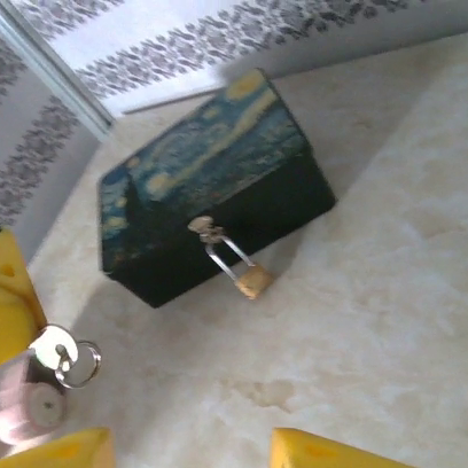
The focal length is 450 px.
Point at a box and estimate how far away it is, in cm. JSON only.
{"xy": [212, 172], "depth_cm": 45.4}
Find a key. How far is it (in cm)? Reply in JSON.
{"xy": [55, 344], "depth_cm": 13.9}
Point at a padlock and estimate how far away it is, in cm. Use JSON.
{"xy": [250, 279], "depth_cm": 44.1}
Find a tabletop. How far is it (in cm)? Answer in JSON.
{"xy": [419, 264], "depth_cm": 37.2}
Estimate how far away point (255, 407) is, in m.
0.39
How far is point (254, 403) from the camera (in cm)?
39.4
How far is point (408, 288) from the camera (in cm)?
36.7
